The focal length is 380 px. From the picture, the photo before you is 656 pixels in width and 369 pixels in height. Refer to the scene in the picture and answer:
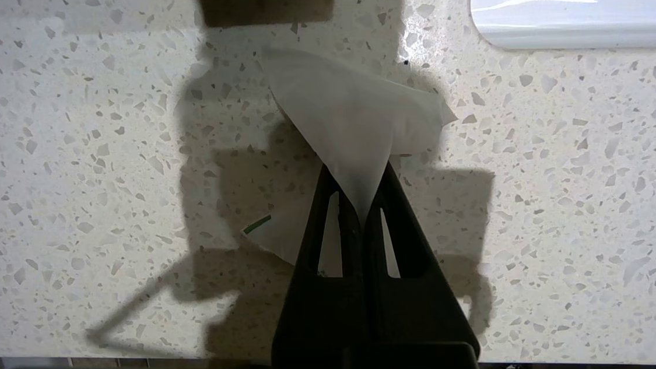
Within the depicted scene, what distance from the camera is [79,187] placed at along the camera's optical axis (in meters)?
0.143

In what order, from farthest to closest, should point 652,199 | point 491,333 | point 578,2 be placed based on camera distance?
point 491,333 → point 652,199 → point 578,2

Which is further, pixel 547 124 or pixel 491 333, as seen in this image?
pixel 491 333

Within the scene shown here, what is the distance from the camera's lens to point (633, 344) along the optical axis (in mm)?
160

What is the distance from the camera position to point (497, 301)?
155 mm

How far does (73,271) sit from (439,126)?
15.7cm

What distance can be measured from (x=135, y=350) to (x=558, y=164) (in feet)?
0.622

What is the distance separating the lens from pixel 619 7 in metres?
0.118

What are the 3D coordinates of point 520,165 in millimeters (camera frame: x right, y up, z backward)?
(68, 7, -136)

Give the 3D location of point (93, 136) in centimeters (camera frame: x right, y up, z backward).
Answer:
(-8.5, 1.7, -13.6)

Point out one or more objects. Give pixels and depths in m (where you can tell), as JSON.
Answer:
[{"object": "sachet", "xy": [353, 123]}, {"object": "worktop", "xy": [67, 140], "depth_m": 0.137}]

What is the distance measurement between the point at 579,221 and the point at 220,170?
13.5 centimetres

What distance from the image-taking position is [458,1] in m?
0.119

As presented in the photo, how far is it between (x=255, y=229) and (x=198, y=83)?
0.188 ft

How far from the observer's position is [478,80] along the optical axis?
127 millimetres

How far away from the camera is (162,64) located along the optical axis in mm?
127

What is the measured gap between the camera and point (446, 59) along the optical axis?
0.125 meters

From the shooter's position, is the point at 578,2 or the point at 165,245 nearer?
the point at 578,2
